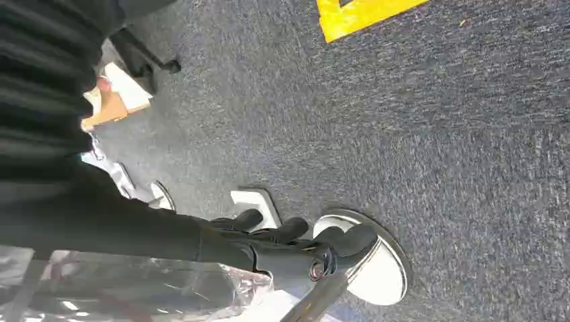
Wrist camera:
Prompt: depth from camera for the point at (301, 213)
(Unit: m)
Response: Depth: 1.108 m.

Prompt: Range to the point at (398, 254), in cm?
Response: Roughly 85.8 cm.

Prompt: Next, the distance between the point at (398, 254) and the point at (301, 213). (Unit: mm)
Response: Close to 379 mm.

